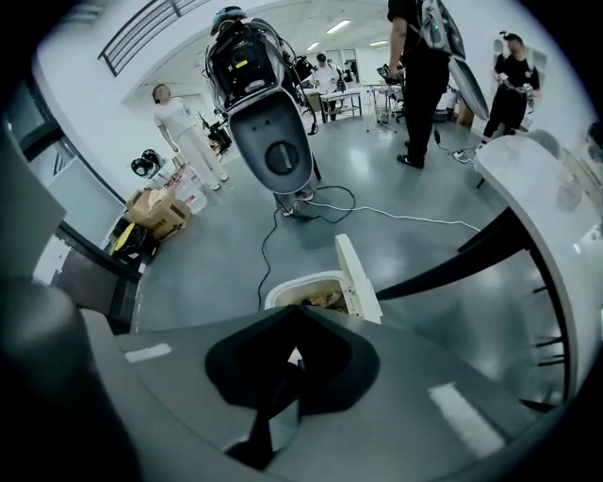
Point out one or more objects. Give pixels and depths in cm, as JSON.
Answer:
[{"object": "wheeled machine", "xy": [268, 123], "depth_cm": 56.2}]

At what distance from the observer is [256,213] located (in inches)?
51.02

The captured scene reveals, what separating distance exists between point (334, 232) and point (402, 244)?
431 millimetres

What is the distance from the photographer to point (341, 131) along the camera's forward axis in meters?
1.813

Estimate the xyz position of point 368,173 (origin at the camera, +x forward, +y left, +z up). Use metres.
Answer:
(1.132, -0.621, 0.558)

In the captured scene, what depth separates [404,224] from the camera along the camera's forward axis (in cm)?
79.0

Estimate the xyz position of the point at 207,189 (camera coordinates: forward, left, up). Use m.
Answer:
(2.096, 1.526, 0.787)

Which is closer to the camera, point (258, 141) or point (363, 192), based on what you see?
point (258, 141)

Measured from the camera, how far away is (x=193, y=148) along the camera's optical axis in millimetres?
1521

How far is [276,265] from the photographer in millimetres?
927

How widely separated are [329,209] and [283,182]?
462 mm

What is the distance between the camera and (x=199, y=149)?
5.207 feet

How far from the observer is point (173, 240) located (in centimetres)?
158.7

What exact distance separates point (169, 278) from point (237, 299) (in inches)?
42.45

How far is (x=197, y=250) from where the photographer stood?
128.6 cm

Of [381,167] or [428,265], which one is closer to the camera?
[428,265]

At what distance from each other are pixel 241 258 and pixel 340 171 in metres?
1.161

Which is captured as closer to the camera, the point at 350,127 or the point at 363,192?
the point at 363,192
